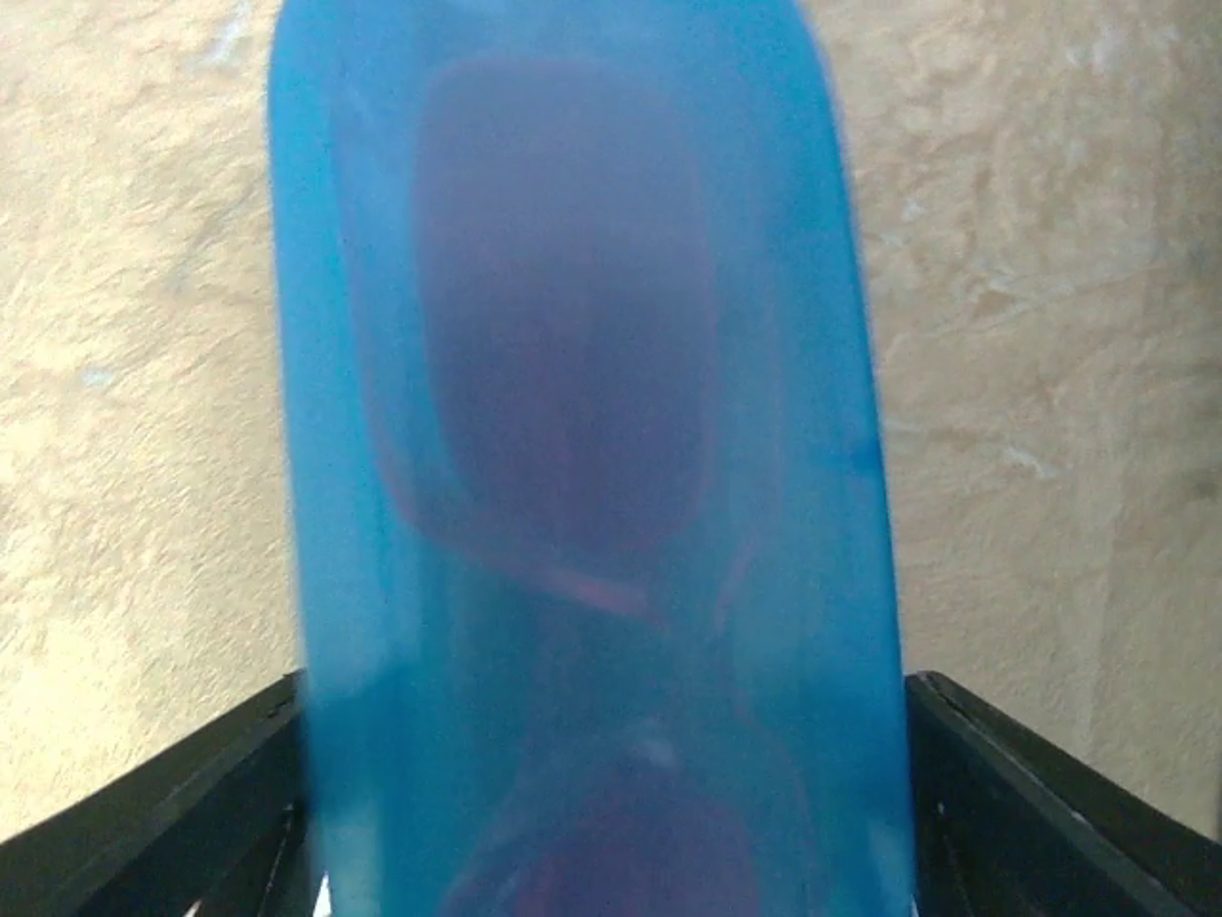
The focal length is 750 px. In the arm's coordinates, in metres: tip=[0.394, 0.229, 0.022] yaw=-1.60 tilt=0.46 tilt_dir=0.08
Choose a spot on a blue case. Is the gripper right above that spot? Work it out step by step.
Blue case: pixel (596, 581)
Spot straight below the gripper: (619, 701)
Offset right in the image ≈ -0.002 m
Offset up in the image ≈ 0.016 m
Image right, in the arm's axes = (cos(yaw), sin(yaw)) = (cos(-1.60), sin(-1.60)) = (-0.029, -1.000)
Image up, in the arm's axes = (-sin(yaw), cos(yaw)) = (1.000, -0.029)
Move = offset right × image right + offset up × image up = -0.002 × (-0.029, -1.000) + 0.016 × (1.000, -0.029) = (0.016, 0.002) m
Goal = tip + move = (0.394, 0.229) + (0.016, 0.002) = (0.410, 0.231) m
Length of the move = √(0.016² + 0.002²) = 0.016 m
Lined up (within 0.02 m)? 0.016 < 0.02, so yes
